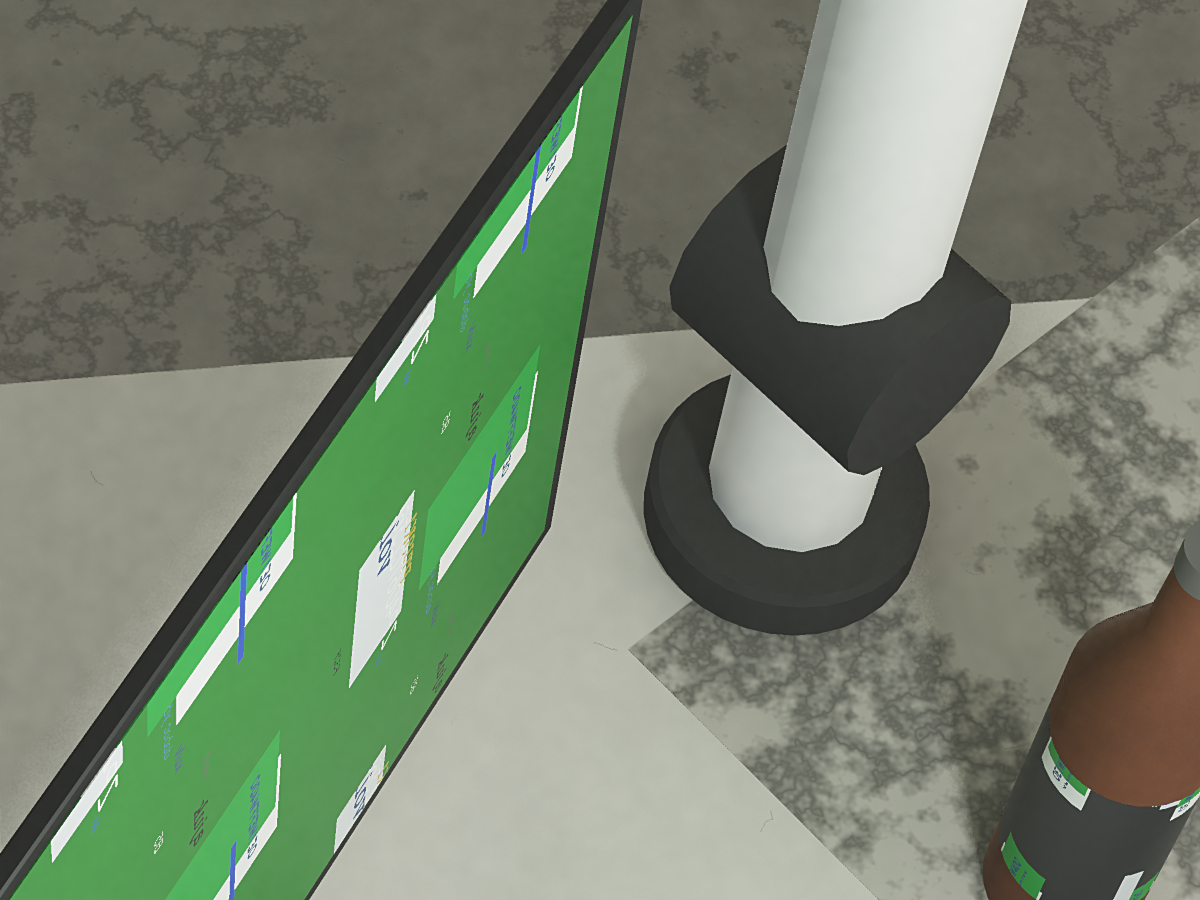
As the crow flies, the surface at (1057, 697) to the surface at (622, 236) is 4.7ft.
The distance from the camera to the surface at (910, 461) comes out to 5.8ft.
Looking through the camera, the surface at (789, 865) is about 5.5ft away.
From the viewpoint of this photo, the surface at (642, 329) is 9.5ft away.
